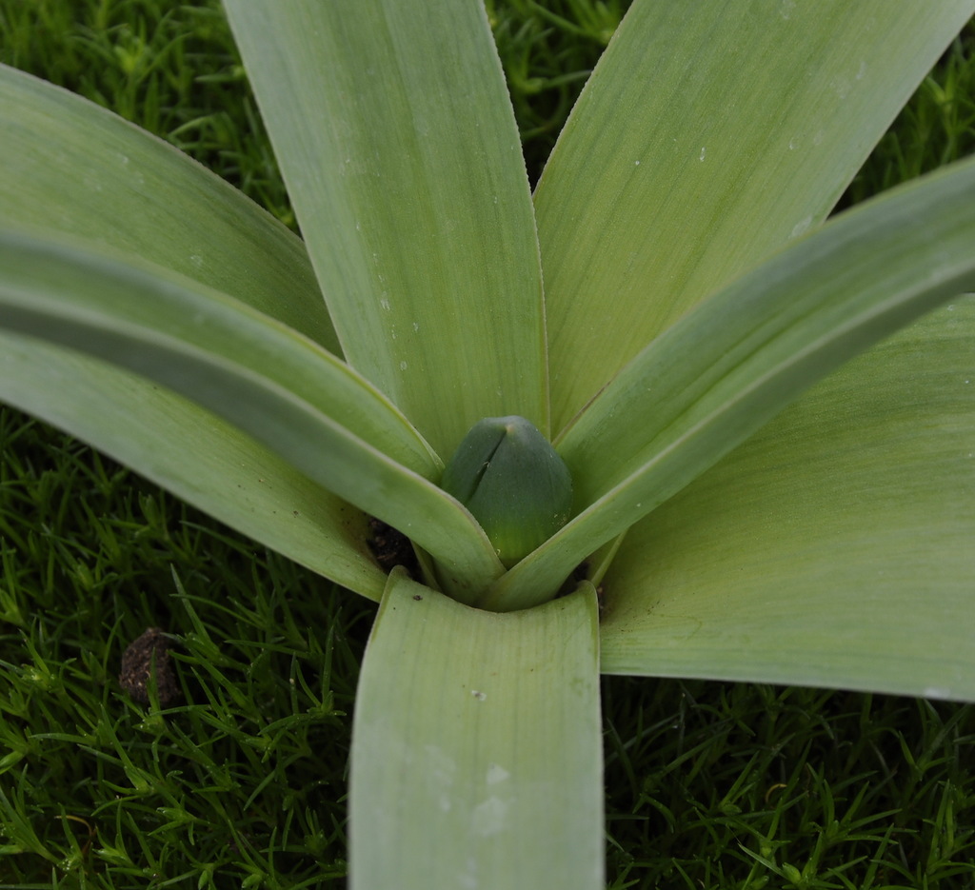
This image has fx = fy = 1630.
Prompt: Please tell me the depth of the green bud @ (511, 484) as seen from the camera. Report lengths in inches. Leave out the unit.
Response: 12.6

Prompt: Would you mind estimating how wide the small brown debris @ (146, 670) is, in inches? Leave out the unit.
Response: 0.5

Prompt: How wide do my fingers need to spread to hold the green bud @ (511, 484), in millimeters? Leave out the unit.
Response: 27

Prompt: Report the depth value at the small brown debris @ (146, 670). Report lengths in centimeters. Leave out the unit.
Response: 38.0

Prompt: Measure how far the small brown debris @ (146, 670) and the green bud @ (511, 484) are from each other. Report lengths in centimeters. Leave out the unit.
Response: 11.3

